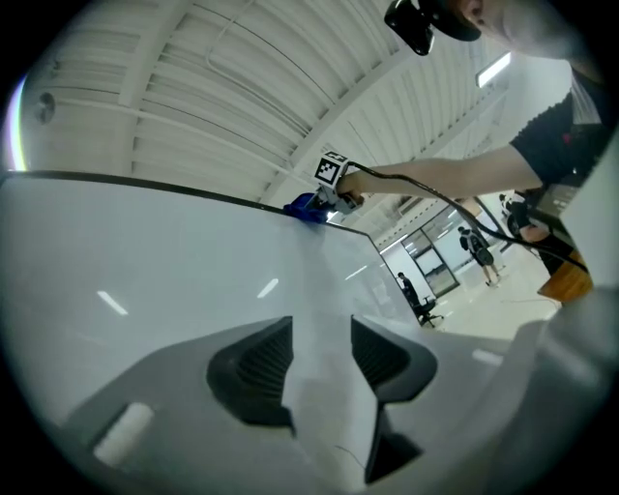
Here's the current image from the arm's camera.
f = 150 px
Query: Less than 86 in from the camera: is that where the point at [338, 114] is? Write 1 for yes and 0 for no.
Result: 1
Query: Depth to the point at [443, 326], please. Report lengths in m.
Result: 2.232 m
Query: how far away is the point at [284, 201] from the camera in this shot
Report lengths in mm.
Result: 1783 mm
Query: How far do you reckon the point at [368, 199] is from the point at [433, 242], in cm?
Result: 369.0 cm
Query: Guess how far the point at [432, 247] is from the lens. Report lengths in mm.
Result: 4240 mm
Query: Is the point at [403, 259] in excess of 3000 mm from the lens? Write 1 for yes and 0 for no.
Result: 1
